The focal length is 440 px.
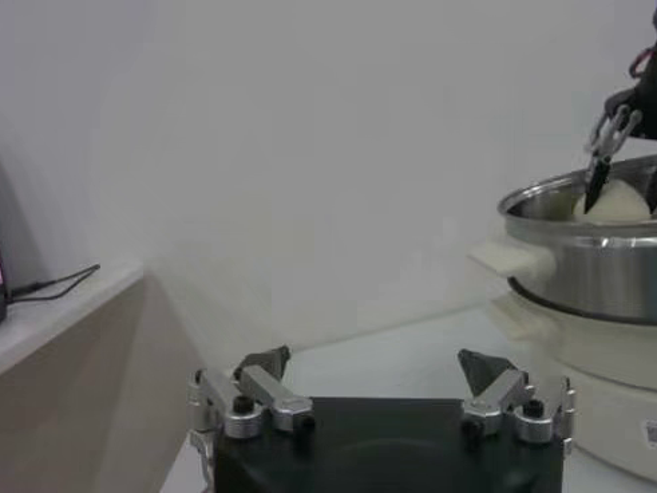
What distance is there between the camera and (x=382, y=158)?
68.0 cm

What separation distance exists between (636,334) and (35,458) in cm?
95.6

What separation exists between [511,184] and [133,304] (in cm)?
64.6

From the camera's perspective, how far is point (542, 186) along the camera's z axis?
0.475 meters

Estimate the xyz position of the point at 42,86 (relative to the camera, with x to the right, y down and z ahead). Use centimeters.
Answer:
(-42.4, -23.7, 68.1)

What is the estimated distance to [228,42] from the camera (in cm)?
65.4

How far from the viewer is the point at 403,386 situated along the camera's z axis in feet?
1.847

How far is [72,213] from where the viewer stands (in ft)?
2.363

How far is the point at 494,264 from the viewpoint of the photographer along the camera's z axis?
355mm

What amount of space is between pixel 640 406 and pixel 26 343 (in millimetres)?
560

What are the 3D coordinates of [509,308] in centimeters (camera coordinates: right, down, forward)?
(16.9, 5.8, 39.8)

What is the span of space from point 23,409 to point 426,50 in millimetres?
898

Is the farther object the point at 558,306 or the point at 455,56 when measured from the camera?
the point at 455,56

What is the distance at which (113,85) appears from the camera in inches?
26.57

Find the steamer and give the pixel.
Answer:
[652, 253]

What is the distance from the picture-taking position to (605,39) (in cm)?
62.3

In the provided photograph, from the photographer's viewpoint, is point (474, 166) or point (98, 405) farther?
point (98, 405)

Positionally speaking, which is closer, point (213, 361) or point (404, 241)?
point (404, 241)
